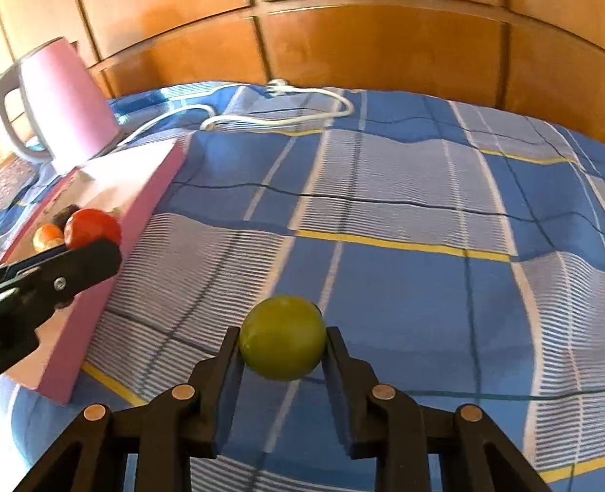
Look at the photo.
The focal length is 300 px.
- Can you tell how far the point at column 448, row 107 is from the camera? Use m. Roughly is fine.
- 0.35 metres, roughly.
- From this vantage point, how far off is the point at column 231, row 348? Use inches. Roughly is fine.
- About 4 inches.
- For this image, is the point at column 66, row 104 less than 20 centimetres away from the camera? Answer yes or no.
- no
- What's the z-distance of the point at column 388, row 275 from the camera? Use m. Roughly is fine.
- Its depth is about 0.19 metres.
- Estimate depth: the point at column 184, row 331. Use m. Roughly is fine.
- 0.17 metres.
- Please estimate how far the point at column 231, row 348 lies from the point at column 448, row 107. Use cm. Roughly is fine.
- Roughly 41 centimetres.
